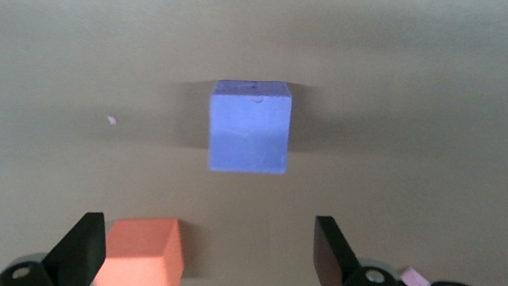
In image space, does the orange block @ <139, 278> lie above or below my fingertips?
In the frame, the orange block @ <139, 278> is below the fingertips.

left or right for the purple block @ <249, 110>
Right!

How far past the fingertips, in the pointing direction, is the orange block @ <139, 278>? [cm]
12.9cm forward.

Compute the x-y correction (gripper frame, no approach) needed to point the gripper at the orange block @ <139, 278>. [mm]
The gripper should go 70mm to the left and 103mm down.

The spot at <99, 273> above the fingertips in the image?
No.

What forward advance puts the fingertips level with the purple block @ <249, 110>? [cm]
About 10.2cm, forward only.

